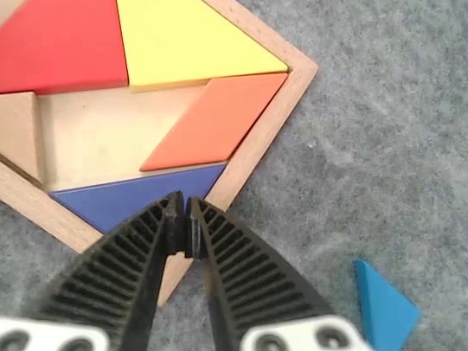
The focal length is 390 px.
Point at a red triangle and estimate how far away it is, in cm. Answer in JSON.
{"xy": [52, 40], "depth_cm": 15.2}
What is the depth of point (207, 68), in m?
0.164
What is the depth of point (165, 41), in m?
0.162
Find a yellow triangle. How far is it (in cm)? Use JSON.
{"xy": [176, 32], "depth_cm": 16.4}
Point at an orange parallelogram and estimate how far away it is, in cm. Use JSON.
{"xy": [215, 121], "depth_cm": 16.1}
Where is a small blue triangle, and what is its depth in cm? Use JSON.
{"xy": [384, 310], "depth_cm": 16.8}
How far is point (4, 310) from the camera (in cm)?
14.1
